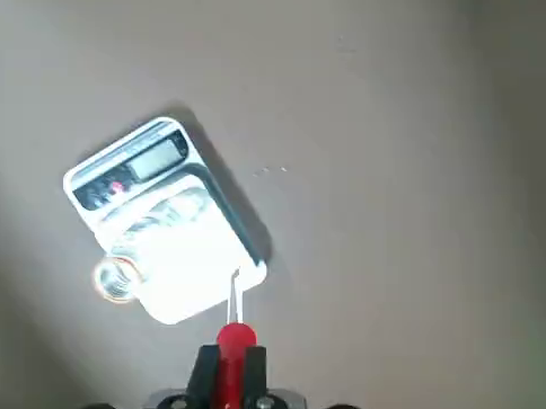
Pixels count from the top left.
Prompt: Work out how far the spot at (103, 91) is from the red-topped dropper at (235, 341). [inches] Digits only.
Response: 14.4

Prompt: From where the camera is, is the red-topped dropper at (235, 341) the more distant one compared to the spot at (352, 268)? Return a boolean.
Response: False

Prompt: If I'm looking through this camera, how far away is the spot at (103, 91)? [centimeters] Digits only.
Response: 44.2

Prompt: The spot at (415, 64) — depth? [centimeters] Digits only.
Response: 42.6

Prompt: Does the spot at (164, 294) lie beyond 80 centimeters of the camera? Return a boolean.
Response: False

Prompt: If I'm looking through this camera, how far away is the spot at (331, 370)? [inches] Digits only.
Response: 21.0

